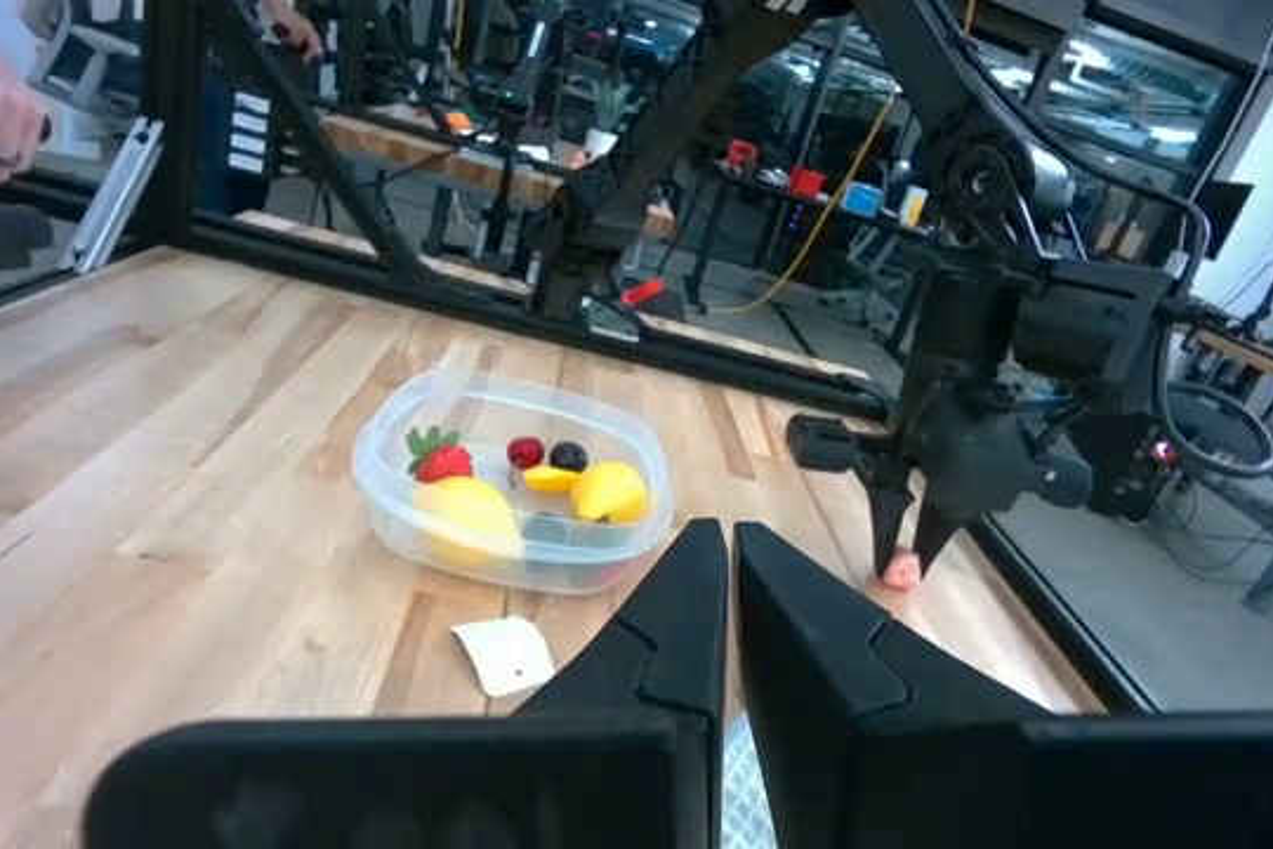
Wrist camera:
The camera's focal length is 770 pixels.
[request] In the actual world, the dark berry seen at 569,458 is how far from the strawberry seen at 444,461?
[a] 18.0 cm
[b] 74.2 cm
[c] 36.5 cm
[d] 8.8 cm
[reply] [d] 8.8 cm
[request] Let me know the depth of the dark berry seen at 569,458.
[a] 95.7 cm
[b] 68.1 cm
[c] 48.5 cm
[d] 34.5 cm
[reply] [c] 48.5 cm
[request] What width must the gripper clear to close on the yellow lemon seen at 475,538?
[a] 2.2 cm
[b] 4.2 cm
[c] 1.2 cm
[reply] [b] 4.2 cm
